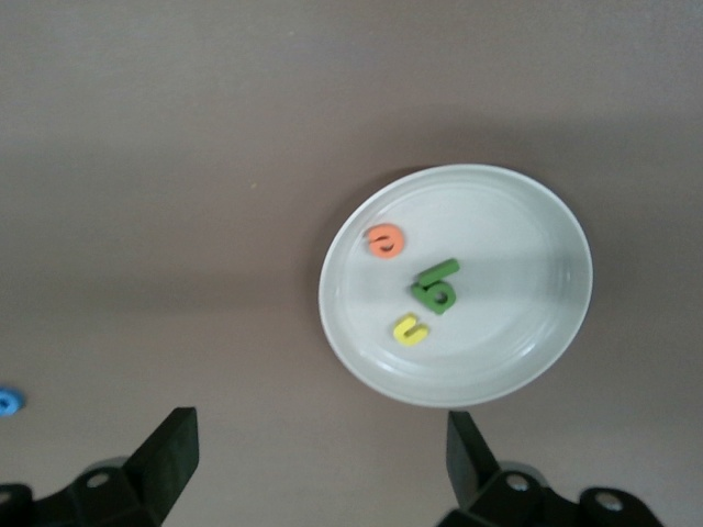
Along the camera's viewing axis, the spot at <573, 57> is 10.6 inches out.
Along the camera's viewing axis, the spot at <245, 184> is 12.1 inches out.
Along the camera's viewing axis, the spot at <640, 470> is 15.8 inches out.
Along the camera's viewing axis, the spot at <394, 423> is 15.4 inches out.
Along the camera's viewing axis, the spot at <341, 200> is 12.2 inches out.
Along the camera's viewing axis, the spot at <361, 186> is 12.0 inches out.
